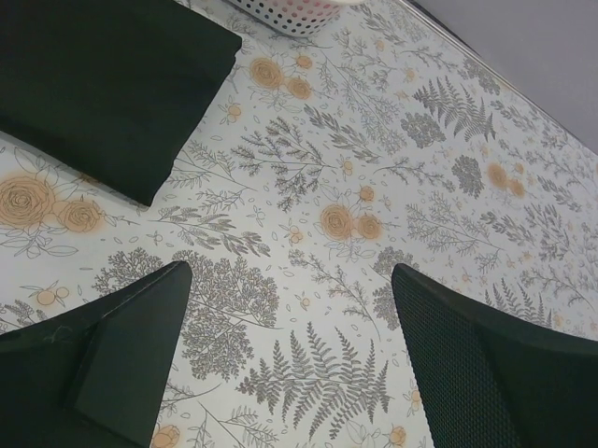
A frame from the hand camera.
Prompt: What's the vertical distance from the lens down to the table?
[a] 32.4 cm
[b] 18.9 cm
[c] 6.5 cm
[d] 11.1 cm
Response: a

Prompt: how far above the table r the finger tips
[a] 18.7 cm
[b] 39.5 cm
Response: a

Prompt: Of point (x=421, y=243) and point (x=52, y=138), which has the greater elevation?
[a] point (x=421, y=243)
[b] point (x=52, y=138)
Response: b

